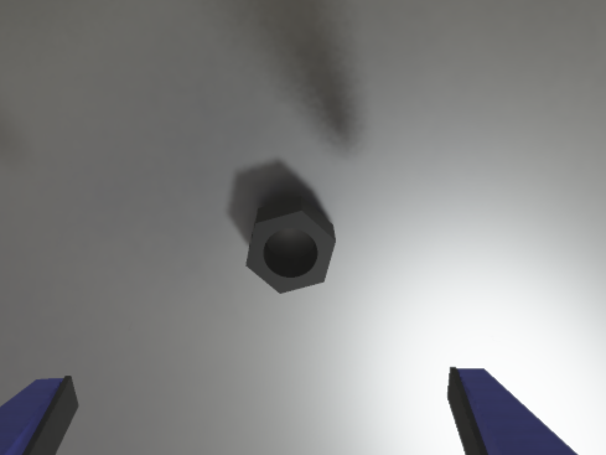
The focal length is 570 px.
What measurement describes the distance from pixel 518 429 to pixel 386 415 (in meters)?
0.08

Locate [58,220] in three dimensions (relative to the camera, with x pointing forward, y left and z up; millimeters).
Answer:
(142, 60, 2)

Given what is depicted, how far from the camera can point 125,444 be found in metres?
0.17

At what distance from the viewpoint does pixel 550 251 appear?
147 millimetres

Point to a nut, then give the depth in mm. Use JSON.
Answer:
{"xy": [285, 268], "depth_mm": 142}

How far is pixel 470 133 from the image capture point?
0.14 metres

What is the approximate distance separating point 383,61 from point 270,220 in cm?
4.4

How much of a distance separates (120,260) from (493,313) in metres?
0.10

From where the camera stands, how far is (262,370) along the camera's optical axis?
0.16m

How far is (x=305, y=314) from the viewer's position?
15.3 centimetres

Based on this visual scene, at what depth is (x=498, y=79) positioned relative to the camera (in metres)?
0.13

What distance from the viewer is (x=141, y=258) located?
146 mm

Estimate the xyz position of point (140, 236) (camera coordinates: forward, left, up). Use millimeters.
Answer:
(144, 41, -2)

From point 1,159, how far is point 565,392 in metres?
0.16

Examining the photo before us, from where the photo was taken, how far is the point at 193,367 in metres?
0.16
